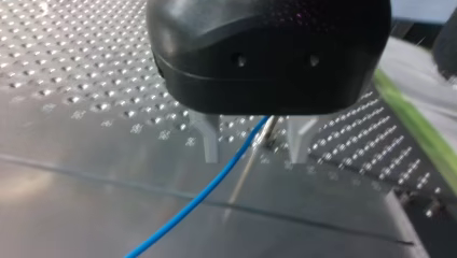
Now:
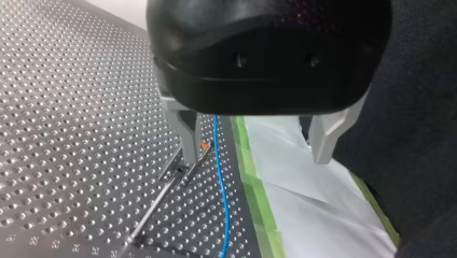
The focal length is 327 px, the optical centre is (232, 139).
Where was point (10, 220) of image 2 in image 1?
[104, 106]
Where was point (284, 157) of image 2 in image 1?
[428, 88]
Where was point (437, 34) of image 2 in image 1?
out of view
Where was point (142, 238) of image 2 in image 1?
[274, 141]
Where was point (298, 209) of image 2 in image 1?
out of view
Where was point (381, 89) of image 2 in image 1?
out of view
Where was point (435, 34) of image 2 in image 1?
out of view
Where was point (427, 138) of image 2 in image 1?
out of view
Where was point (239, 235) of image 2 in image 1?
[406, 154]
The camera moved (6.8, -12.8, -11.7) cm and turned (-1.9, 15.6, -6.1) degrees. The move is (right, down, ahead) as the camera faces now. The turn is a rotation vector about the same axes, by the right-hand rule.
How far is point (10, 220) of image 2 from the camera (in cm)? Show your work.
Match in image 1: (104, 106)
Lens distortion: small
Without the rotation = (104, 106) rotated by (1.9, -15.6, 6.1) degrees = (-9, 68)
Shift in y = 68 − 220 = -152 px
Pixels from centre = 68 − 139 = -71 px
Depth = (focal length × move down − pixels from centre × move ahead) / shift = (327 × (-12.8) − (-71) × (-11.7)) / (-152) = (-4185.6 − 830.7) / (-152) = -5016.3 / (-152) = 33.0 cm
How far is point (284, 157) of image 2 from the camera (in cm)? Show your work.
Match in image 1: (428, 88)
Lens distortion: small
Without the rotation = (428, 88) rotated by (1.9, -15.6, 6.1) degrees = (327, 98)
Shift in y = 98 − 157 = -59 px
Pixels from centre = 98 − 139 = -41 px
Depth = (focal length × move down − pixels from centre × move ahead) / shift = (327 × (-12.8) − (-41) × (-11.7)) / (-59) = (-4185.6 − 479.7) / (-59) = -4665.3 / (-59) = 79.1 cm
